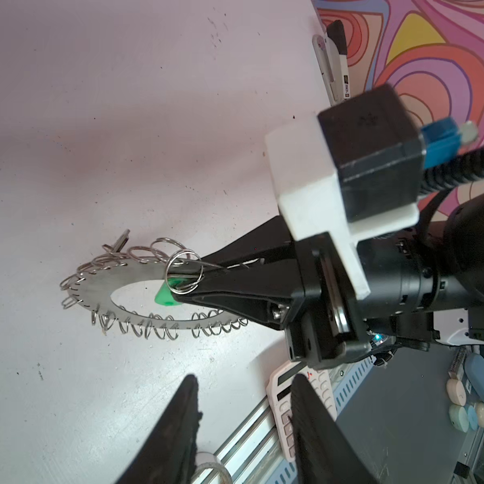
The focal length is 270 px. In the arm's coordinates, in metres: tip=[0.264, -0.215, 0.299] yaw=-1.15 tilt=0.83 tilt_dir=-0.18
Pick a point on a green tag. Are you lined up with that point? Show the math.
Green tag: at (161, 299)
Spot straight below the gripper: (123, 322)
Offset right in the image ≈ -0.002 m
Offset up in the image ≈ 0.028 m
Image right, in the arm's axes = (cos(yaw), sin(yaw)) = (cos(-1.15), sin(-1.15)) = (0.408, -0.913)
Image up, in the arm's axes = (-sin(yaw), cos(yaw)) = (0.913, 0.408)
Move = offset right · image right + offset up · image up = -0.002 · (0.408, -0.913) + 0.028 · (0.913, 0.408) = (0.025, 0.013) m
Target = tip + move = (0.264, -0.215) + (0.025, 0.013) = (0.289, -0.202) m
Length of the move = √(0.025² + 0.013²) = 0.028 m
Lined up (within 0.02 m)? 0.028 ≥ 0.02, so no
